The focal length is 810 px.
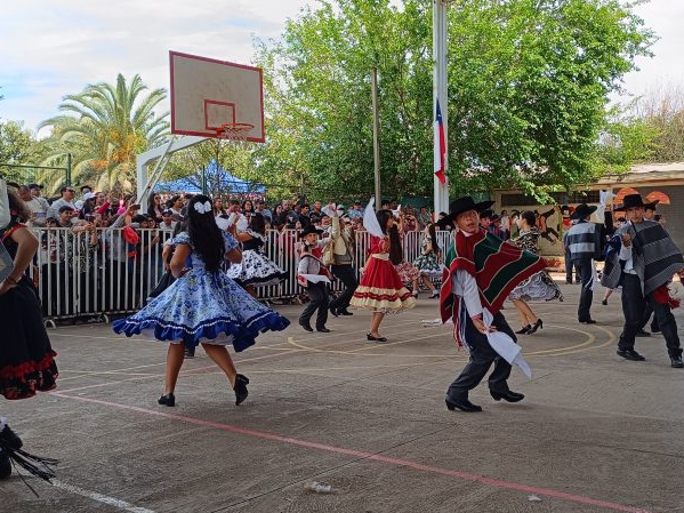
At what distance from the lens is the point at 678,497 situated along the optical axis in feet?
13.5

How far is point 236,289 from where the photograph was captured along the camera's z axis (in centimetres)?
684

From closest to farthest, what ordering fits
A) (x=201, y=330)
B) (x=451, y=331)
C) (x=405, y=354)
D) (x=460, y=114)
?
(x=201, y=330) → (x=405, y=354) → (x=451, y=331) → (x=460, y=114)

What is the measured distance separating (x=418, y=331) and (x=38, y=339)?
7521mm

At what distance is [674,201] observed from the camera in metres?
31.0

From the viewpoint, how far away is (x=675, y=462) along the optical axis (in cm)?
476

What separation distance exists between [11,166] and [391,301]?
10.2 m

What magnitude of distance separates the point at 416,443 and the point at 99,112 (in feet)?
121

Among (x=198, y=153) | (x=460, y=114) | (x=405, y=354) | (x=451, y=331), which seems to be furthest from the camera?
(x=198, y=153)

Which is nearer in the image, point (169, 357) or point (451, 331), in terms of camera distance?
point (169, 357)

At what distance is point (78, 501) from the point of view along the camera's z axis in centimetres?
431

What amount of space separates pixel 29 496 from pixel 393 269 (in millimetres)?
7747

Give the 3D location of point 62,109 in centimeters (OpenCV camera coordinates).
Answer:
(-1285, -678, 3776)

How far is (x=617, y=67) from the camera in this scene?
2616 cm

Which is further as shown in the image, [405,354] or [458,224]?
[405,354]

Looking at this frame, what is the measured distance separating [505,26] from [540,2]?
10.0 ft

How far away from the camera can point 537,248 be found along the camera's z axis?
50.0ft

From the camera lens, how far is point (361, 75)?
983 inches

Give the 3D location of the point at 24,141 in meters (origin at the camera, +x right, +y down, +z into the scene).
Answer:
(-11.29, -4.11, 29.28)

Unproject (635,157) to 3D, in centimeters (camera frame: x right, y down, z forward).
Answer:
(1239, -419, 3360)

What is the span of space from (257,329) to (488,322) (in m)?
1.85

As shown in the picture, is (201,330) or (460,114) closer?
(201,330)

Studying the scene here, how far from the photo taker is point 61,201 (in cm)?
1520
